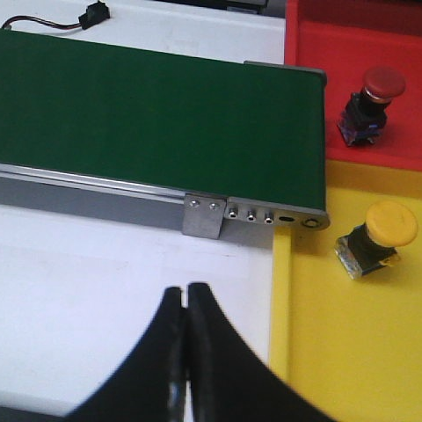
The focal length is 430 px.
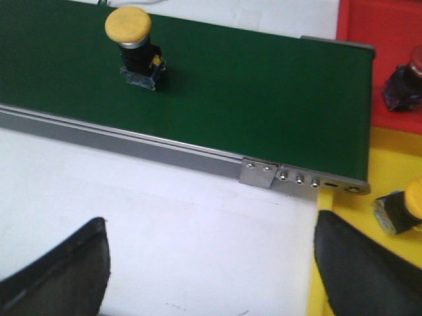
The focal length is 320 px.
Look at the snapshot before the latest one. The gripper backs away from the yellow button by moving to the left.
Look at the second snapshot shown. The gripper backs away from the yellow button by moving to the left.
